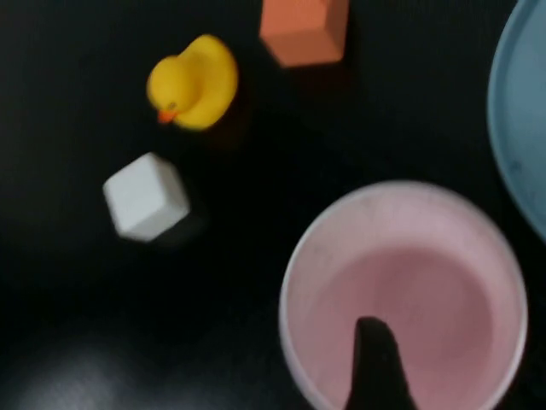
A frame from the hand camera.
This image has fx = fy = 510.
distance camera point (x=160, y=231)
Options: 20.8 centimeters | 55.0 centimeters | 33.8 centimeters | 89.4 centimeters

33.8 centimeters

If I drew a straight line from point (x=152, y=154) to point (x=299, y=58), how long would it be?
Options: 12.3 centimeters | 7.1 centimeters | 21.1 centimeters

12.3 centimeters

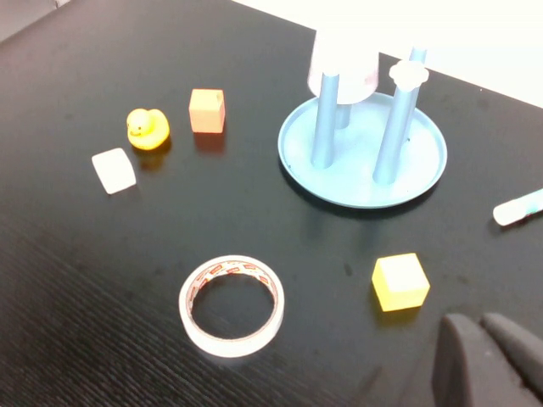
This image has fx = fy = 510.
distance camera the cup stand at (x=424, y=169)
Options: 14.7 centimeters | 7.5 centimeters | 56.0 centimeters | 28.7 centimeters

56.0 centimeters

If I drew a straight line from point (x=428, y=142) to point (x=157, y=353), how long would it be?
Options: 37.2 centimeters | 59.1 centimeters

37.2 centimeters

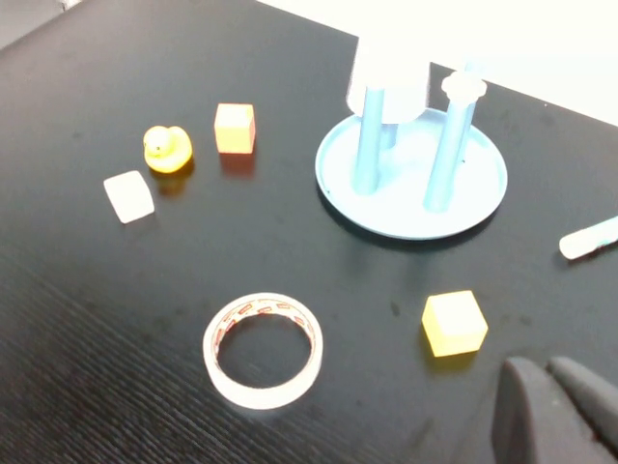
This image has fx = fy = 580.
distance camera the yellow cube at (x=453, y=324)
Options: 43.6 centimeters | 95.3 centimeters

43.6 centimeters

If I drew a straight line from the yellow cube at (x=453, y=324) to the stand at (x=410, y=185), how long would it be?
Options: 35.5 centimeters | 18.0 centimeters | 12.8 centimeters | 25.3 centimeters

18.0 centimeters

